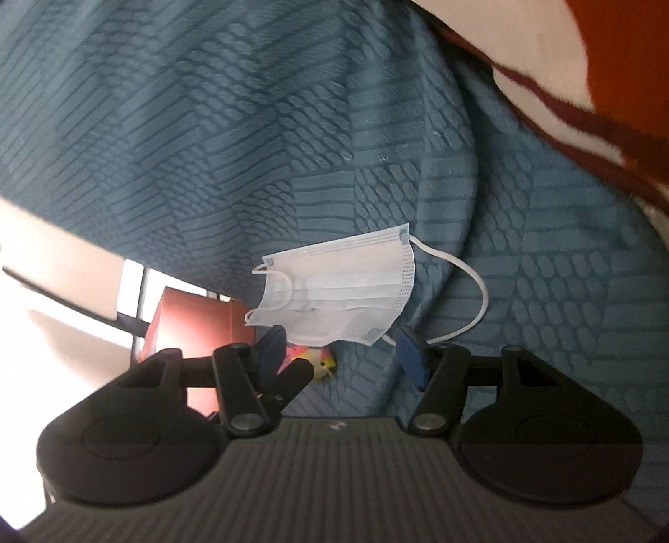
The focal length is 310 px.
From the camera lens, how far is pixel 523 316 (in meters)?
0.146

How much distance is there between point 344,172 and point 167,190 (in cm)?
14.9

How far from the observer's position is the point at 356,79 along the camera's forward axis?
0.574 feet

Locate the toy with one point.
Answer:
(317, 361)

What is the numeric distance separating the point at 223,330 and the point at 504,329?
300 mm

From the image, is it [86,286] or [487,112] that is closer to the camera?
[487,112]

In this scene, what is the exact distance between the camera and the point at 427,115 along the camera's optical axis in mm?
176

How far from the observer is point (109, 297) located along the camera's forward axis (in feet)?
1.378

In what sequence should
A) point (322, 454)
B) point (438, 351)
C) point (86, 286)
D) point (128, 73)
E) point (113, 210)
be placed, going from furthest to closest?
point (86, 286) > point (113, 210) > point (128, 73) > point (438, 351) > point (322, 454)

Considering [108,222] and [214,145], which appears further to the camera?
[108,222]

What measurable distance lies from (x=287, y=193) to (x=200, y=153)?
0.077 metres

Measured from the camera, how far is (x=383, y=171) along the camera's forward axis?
0.214 m

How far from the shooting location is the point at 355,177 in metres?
0.227

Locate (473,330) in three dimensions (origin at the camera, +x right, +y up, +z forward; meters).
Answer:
(0.080, -0.044, 0.168)

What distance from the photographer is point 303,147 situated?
0.213 meters

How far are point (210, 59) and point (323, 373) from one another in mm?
250

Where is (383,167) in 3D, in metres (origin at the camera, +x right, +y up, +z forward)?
(0.033, 0.063, 0.213)

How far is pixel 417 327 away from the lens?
0.641 ft
